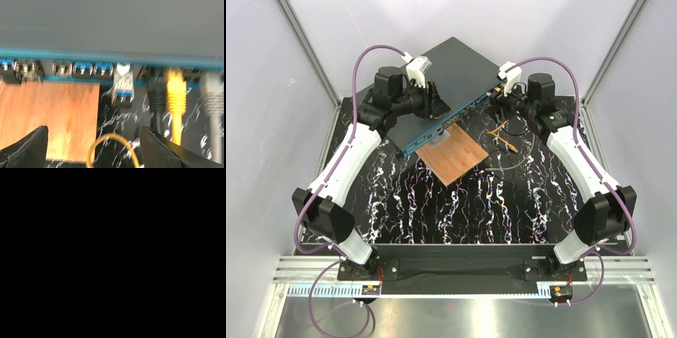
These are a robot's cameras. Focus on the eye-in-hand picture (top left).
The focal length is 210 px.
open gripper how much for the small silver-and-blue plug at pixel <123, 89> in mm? 14
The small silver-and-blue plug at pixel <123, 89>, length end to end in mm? 30
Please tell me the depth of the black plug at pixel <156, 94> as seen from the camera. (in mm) 145
